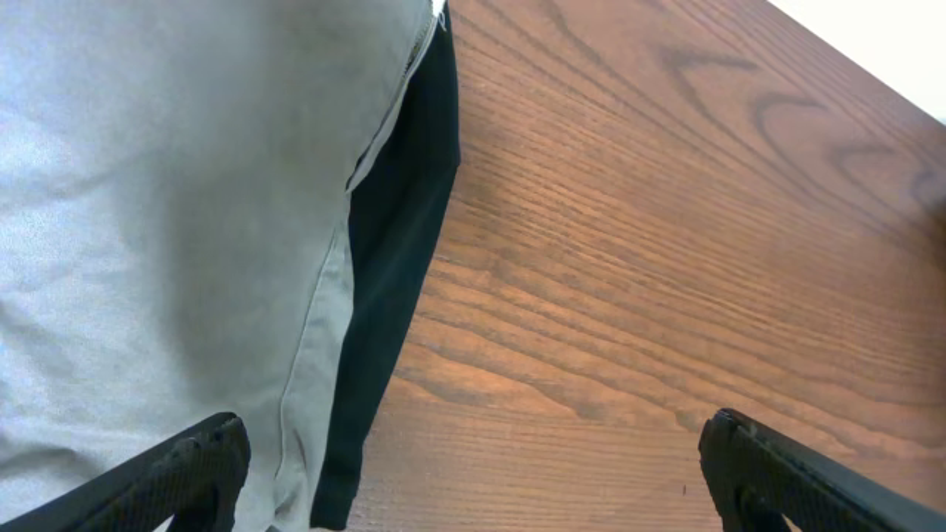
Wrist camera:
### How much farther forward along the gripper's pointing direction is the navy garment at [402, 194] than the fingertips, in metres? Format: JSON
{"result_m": 0.151}

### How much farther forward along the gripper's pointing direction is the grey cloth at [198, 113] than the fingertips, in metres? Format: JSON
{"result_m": 0.120}

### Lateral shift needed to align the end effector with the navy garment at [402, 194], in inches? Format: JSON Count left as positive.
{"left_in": 1.4}

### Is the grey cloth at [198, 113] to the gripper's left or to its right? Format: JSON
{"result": "left"}

